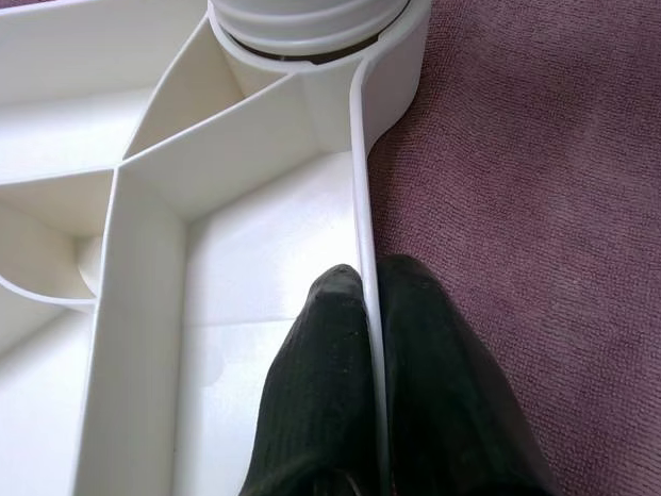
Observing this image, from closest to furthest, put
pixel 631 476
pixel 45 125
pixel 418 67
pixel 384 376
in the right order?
pixel 384 376
pixel 631 476
pixel 418 67
pixel 45 125

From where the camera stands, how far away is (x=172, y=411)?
0.124m

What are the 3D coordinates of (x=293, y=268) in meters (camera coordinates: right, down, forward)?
(-0.011, 0.006, 0.131)

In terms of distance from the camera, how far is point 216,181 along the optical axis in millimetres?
136

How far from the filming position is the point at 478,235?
0.423ft

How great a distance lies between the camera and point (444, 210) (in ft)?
0.437

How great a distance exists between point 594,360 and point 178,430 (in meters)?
0.115

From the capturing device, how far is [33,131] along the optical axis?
18.4cm

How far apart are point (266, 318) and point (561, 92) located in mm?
119

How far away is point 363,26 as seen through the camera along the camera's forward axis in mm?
103

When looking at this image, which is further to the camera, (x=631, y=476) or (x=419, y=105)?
(x=419, y=105)

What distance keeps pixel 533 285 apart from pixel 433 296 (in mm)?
64

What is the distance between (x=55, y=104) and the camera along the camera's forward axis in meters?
0.185

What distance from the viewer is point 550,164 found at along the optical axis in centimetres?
13.3

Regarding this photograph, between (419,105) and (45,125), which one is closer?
(419,105)

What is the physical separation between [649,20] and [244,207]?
0.488ft

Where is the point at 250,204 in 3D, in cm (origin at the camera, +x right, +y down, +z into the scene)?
(-2.6, -1.4, 14.2)
